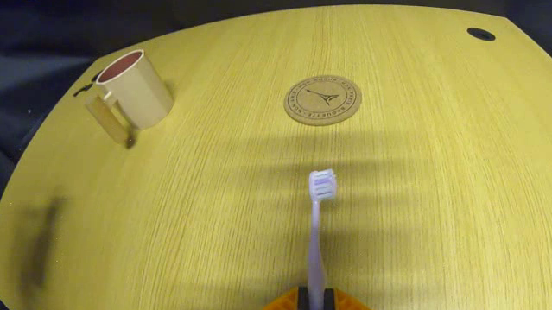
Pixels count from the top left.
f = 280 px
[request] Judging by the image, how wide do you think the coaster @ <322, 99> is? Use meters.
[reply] 0.09 m
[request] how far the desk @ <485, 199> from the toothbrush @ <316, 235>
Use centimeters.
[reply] 17 cm
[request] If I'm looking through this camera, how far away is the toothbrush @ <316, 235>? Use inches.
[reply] 6 in
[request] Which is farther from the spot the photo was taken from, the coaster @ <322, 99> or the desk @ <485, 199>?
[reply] The coaster
